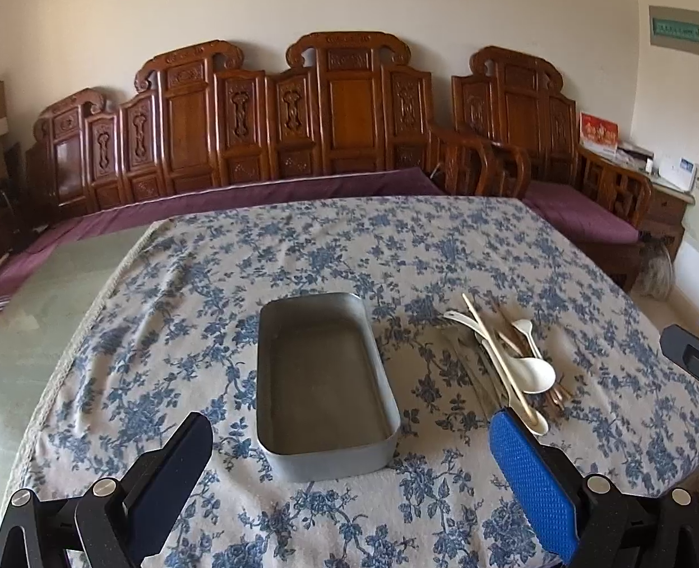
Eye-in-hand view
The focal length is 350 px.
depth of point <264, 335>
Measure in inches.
15.3 inches
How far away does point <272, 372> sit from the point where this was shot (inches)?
15.0 inches
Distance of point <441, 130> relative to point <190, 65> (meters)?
1.106 meters
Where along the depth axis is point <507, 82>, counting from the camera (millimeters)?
1293 millimeters
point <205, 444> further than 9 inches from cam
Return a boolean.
false
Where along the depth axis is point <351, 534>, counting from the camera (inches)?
9.0 inches
